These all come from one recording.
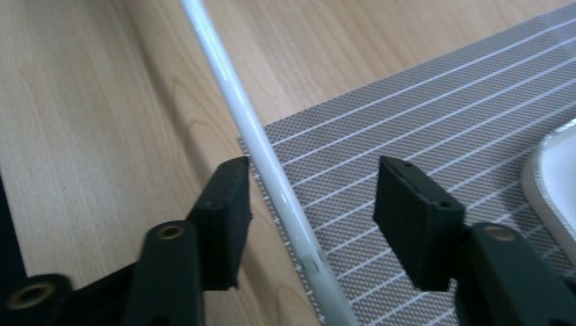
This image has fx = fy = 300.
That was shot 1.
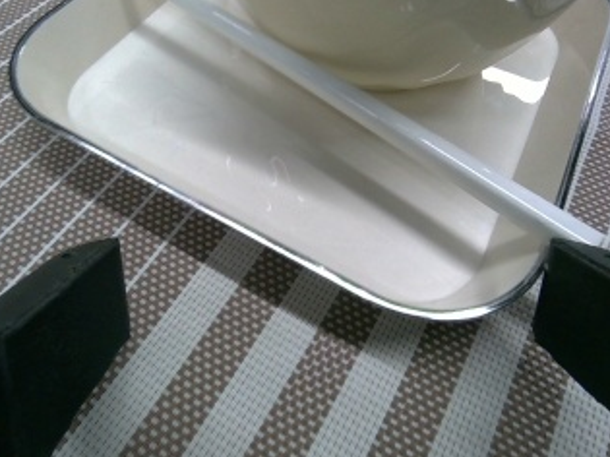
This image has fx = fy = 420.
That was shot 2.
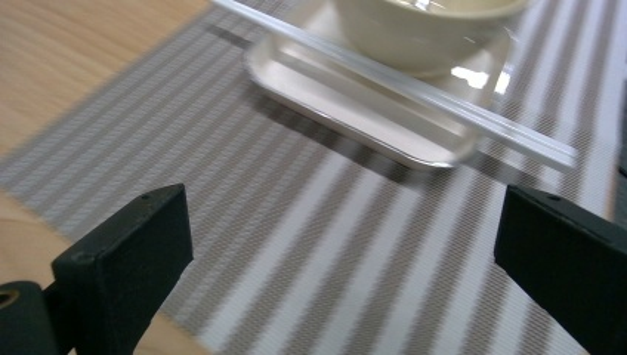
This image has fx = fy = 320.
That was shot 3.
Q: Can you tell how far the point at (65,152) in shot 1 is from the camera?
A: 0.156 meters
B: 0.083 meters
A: A
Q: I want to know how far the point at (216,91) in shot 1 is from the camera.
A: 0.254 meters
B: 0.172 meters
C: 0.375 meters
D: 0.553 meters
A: B
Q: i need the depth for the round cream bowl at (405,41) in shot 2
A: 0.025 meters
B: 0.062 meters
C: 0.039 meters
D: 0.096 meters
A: D
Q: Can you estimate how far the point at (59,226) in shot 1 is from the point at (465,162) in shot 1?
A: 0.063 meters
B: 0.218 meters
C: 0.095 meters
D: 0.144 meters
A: B
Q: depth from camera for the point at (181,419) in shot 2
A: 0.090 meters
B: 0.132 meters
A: A
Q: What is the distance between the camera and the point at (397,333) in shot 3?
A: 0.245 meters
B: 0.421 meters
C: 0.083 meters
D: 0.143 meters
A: D
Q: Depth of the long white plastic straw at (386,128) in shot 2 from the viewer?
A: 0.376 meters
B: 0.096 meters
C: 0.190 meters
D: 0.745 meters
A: B
